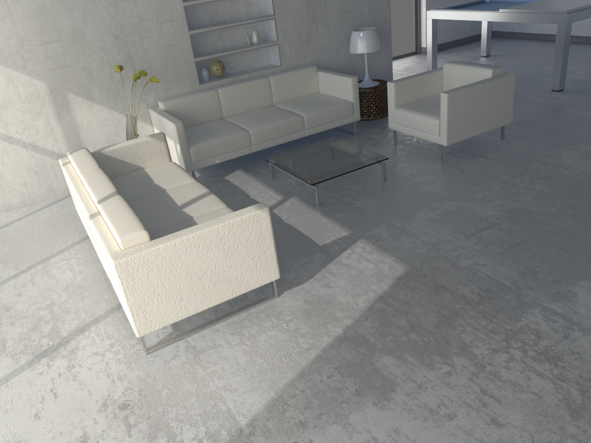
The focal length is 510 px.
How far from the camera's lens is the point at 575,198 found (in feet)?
11.5

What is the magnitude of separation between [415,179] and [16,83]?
341cm

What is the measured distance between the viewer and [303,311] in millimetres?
2764

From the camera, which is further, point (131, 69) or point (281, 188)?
point (131, 69)

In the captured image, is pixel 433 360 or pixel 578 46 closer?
pixel 433 360

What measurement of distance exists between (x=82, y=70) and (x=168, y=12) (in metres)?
0.94

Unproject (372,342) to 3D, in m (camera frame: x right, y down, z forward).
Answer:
(0.37, 0.59, 2.48)

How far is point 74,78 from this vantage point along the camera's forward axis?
14.8ft

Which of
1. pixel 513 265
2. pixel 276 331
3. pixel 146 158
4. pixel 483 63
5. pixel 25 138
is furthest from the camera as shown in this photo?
pixel 483 63

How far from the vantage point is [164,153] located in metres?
4.08

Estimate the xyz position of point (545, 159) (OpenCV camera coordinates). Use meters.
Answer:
(2.03, -0.50, 4.14)

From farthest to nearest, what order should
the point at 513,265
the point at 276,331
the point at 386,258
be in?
the point at 386,258 > the point at 513,265 > the point at 276,331

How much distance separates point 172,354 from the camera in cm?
259

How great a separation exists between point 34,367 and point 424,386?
194 centimetres

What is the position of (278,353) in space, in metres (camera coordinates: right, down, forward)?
(-0.08, 0.64, 2.50)

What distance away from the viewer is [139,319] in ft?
8.05

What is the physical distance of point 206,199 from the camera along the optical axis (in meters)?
3.31

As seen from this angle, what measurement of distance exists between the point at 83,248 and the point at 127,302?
1563 millimetres

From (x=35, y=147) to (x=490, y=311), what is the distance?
13.1ft

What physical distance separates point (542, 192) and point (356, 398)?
7.56 ft

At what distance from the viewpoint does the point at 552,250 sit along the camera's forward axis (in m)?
2.99

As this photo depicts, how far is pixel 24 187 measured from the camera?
460 centimetres

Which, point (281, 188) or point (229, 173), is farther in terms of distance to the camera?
point (229, 173)
